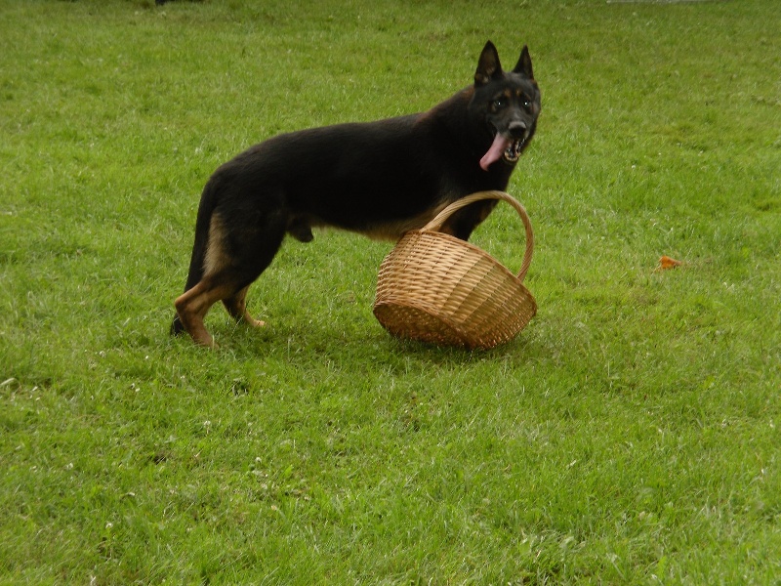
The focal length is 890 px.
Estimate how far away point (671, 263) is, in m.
7.238
